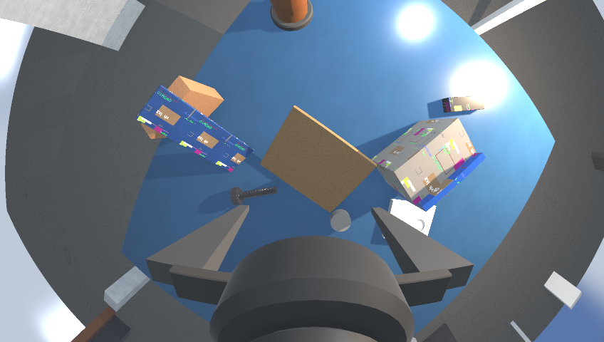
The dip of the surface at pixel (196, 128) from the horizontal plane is 49 degrees.
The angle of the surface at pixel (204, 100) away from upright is 0 degrees.
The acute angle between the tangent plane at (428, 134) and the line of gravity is 0 degrees.
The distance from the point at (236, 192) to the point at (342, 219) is 22.5 centimeters.
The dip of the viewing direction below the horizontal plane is 80 degrees.
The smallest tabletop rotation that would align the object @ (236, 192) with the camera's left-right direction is 10 degrees.
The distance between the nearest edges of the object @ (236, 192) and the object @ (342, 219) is 12.2 centimeters.
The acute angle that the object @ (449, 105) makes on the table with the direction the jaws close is 11 degrees.
